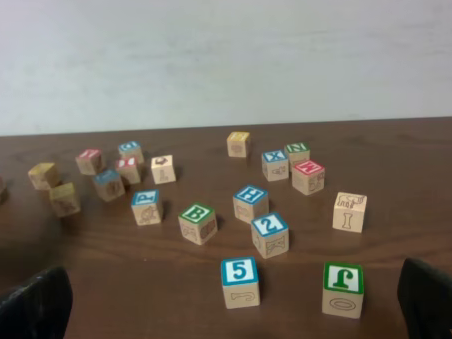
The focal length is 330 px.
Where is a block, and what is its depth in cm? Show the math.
Pixel: (343, 291)
Edges: (342, 316), (344, 263)
Span in the image = √((344 − 342)² + (316 − 263)²) = 53 px
Real span ≈ 4.2 cm
Depth = focal length × real span / span in the image = 330 × 4.2 / 53 = 26.2 cm
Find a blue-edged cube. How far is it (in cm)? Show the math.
Pixel: (252, 196)
Edges: (233, 204), (268, 204)
Span in the image = 268 − 233 = 35 px
Real span ≈ 3.9 cm
Depth = focal length × real span / span in the image = 330 × 3.9 / 35 = 36.8 cm
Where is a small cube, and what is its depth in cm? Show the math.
Pixel: (349, 206)
Edges: (346, 230), (351, 194)
Span in the image = √((351 − 346)² + (230 − 194)²) = 36 px
Real span ≈ 3.9 cm
Depth = focal length × real span / span in the image = 330 × 3.9 / 36 = 35.8 cm
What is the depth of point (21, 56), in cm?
61.5
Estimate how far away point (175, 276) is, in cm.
31.9
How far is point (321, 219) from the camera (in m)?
0.37
